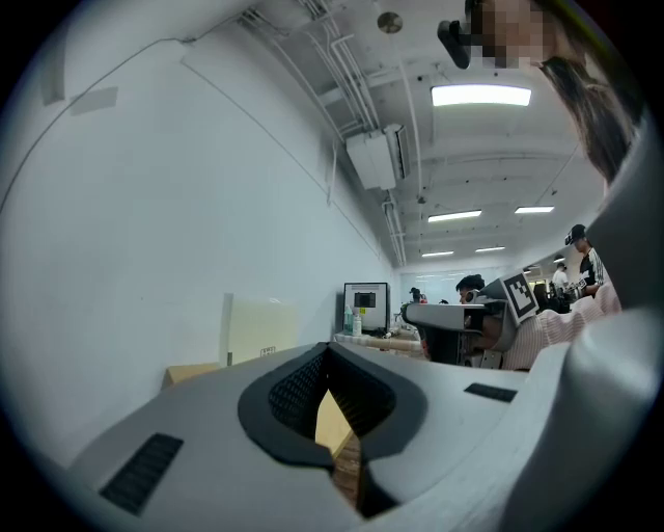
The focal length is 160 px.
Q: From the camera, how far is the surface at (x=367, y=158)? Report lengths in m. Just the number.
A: 1.685
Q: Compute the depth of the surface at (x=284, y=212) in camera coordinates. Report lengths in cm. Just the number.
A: 96.5
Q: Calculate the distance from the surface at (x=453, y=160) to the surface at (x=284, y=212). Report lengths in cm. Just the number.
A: 307.7
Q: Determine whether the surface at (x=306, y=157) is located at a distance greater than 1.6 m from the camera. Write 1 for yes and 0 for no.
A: 0
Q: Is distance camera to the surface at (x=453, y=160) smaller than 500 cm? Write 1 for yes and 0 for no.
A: 1
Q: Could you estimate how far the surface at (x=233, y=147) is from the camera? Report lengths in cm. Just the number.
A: 61.0
